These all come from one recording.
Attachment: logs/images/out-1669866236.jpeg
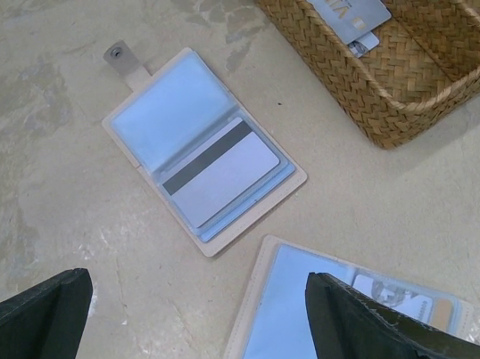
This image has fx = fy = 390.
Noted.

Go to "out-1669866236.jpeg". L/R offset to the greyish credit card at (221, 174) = 1.2 cm right
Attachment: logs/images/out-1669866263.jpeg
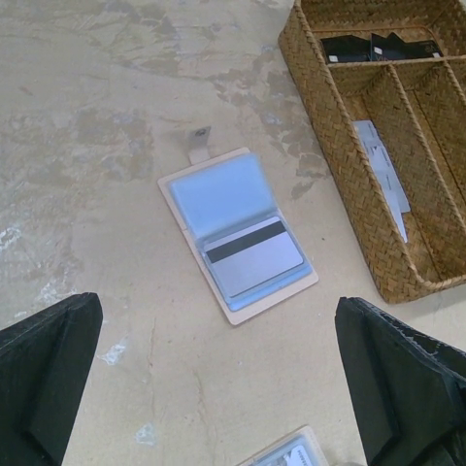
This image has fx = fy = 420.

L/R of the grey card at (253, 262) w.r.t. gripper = Right
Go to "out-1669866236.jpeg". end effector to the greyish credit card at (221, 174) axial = 15.4 cm
